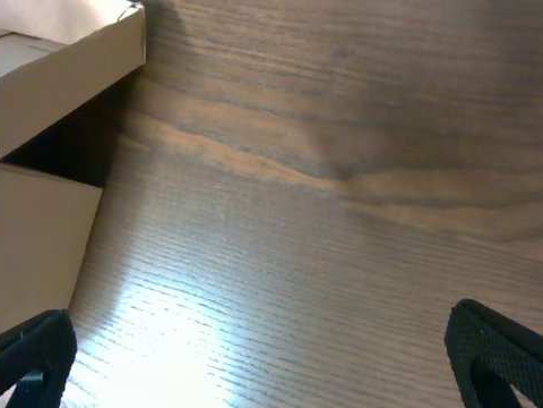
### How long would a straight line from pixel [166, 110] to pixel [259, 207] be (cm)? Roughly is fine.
It's about 10cm.

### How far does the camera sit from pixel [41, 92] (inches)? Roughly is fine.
It's 7in away.

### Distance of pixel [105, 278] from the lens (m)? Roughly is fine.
It's 0.26m away.

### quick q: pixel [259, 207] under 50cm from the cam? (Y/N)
Y

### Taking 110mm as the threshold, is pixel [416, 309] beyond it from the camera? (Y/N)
Y

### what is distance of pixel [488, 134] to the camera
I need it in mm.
237mm, roughly.

